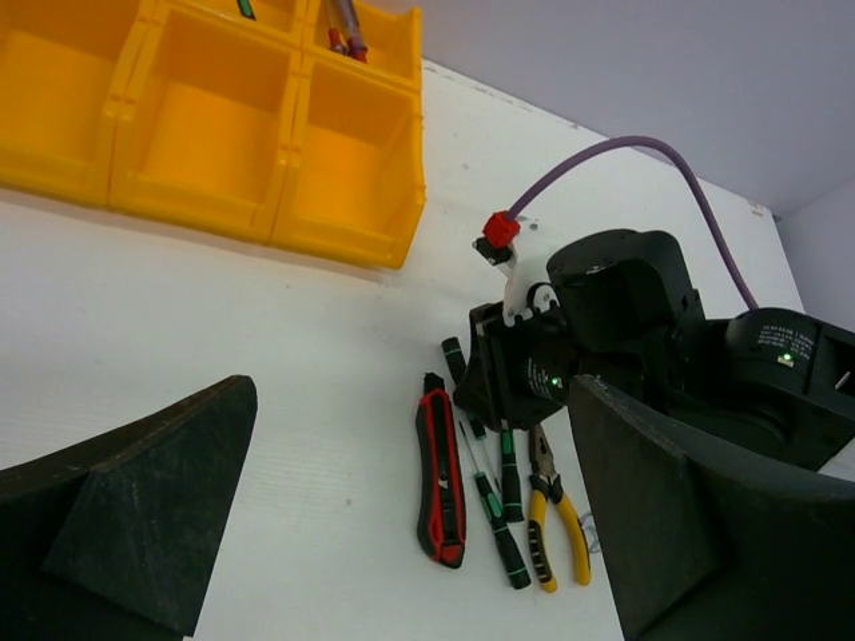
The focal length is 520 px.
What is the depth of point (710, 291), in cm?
73.0
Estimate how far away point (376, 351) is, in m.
0.463
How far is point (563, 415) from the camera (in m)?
0.528
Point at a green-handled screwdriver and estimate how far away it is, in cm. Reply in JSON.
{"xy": [509, 553], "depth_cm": 43.2}
